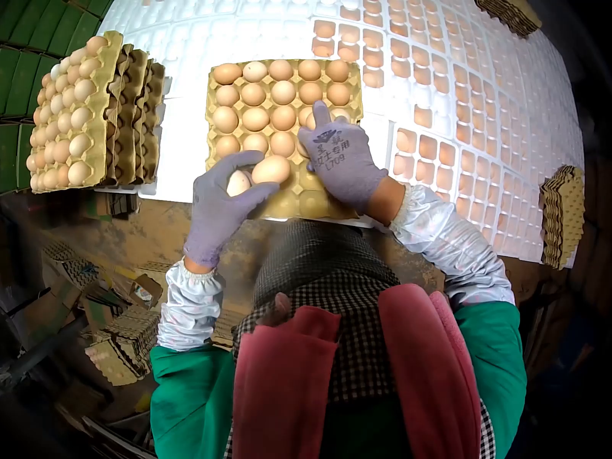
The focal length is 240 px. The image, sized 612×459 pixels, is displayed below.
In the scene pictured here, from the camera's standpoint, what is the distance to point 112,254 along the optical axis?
4.392 feet

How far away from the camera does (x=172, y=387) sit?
20.7 centimetres

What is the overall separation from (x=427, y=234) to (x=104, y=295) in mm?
1960

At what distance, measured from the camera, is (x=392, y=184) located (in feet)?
0.881

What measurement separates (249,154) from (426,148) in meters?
0.433

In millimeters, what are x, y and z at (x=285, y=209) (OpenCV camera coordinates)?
(-36, -34, 405)

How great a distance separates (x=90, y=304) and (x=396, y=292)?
1.913 metres

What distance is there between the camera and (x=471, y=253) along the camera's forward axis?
238 millimetres

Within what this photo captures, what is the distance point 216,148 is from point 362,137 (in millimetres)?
242

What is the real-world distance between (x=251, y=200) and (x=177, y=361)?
24.1 centimetres

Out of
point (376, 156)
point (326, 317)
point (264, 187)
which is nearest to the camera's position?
point (326, 317)

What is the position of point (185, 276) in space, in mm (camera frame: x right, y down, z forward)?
(-150, 61, 263)

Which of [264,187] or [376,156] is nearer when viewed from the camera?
[264,187]

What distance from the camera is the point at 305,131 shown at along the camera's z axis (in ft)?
0.988

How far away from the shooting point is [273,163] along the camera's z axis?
285mm

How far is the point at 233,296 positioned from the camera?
1465 mm

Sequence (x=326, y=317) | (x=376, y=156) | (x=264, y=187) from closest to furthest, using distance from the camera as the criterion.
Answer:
(x=326, y=317) < (x=264, y=187) < (x=376, y=156)

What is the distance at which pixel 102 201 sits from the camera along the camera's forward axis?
94.6cm

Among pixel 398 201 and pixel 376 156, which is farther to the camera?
pixel 376 156

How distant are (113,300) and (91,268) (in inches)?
16.07

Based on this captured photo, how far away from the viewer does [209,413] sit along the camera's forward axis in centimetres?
16.5

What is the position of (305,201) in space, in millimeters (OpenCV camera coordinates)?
(-1, -50, 422)
